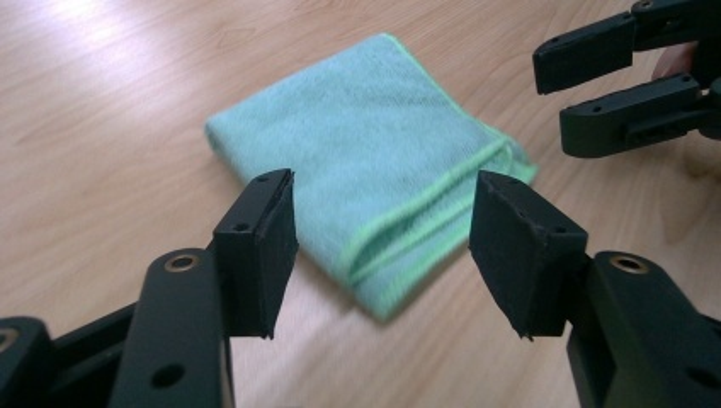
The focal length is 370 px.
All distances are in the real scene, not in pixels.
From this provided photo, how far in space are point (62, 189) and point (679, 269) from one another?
0.31 metres

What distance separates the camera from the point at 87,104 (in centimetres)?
21.4

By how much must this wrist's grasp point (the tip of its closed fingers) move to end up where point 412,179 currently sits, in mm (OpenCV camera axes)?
(15, -14, 66)

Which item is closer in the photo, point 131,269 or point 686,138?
point 131,269

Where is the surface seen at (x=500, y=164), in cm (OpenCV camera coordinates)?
(7.4, -2.1, 19.6)

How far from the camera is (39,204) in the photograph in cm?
17.8

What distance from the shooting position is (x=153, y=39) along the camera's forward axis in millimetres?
250

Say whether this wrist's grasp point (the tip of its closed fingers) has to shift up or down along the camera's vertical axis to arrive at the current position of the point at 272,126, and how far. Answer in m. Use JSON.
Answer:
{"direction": "up", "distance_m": 0.042}

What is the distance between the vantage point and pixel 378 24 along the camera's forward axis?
274 millimetres

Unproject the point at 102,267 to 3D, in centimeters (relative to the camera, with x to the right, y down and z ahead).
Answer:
(-11.5, 2.8, 16.3)

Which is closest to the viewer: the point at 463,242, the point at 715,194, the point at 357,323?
the point at 357,323

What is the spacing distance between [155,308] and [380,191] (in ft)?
0.42

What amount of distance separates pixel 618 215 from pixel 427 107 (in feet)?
0.38

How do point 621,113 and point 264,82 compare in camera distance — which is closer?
point 621,113

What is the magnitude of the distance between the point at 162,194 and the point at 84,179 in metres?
0.04

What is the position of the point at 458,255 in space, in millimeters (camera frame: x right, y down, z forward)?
(47, 25, 177)

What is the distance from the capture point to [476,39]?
0.27m

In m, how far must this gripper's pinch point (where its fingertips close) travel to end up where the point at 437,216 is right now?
0.07

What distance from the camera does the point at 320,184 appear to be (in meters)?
0.17

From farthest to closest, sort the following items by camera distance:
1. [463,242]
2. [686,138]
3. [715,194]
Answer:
1. [686,138]
2. [715,194]
3. [463,242]

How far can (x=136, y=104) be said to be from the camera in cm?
21.6

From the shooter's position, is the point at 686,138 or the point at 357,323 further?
the point at 686,138

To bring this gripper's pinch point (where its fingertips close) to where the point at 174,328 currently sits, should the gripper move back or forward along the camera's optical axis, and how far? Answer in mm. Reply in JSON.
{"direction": "back", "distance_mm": 61}

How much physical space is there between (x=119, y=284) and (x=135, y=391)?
0.14m

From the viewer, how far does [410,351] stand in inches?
5.99

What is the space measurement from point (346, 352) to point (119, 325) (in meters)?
0.10

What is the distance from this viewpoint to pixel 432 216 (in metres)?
0.18
